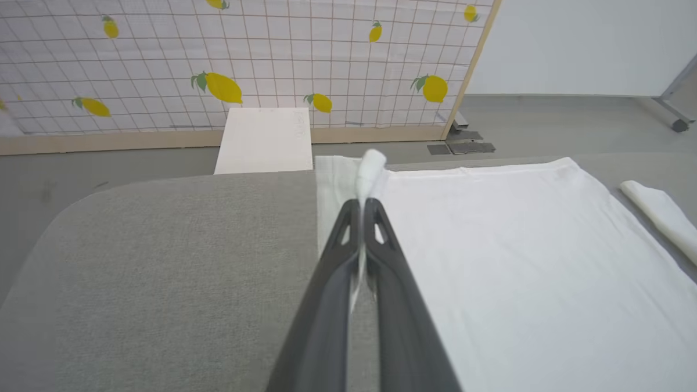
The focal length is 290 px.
Prompt: What's the depth to the white box at pixel 265,140? (in centimeters)
Response: The range from the camera to the white box at pixel 265,140 is 73 cm.

Prompt: What's the depth to the lemon-patterned grid panel at pixel 242,58? (in centimeters)
Response: The range from the camera to the lemon-patterned grid panel at pixel 242,58 is 69 cm.

Prompt: What's the depth to pixel 542,183? (in centimeters)
Response: The range from the camera to pixel 542,183 is 39 cm.

Prompt: What's the depth to pixel 142,137? (in centimeters)
Response: The range from the camera to pixel 142,137 is 83 cm.

